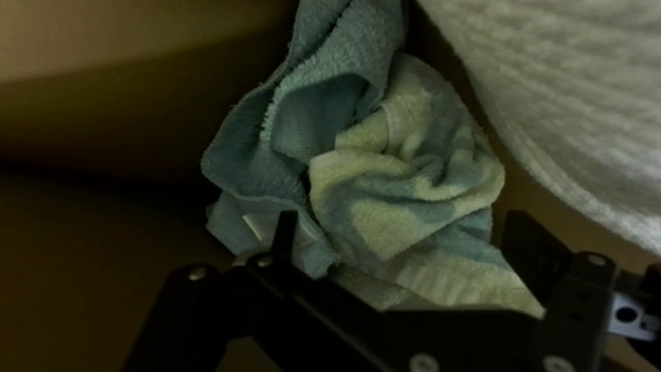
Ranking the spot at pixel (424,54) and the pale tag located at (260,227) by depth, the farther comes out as the spot at pixel (424,54).
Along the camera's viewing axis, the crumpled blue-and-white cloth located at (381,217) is 19.2 centimeters out.
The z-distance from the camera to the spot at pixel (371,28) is 20.1 centimeters.
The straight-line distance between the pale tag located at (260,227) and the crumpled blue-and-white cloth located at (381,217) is 6.2 centimeters.
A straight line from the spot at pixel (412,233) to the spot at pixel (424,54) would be 13.0 centimeters long.
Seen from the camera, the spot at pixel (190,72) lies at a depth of 20.8 centimeters.
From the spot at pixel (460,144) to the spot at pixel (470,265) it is 6.7 centimeters.
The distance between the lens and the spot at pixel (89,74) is 17.7 centimeters.
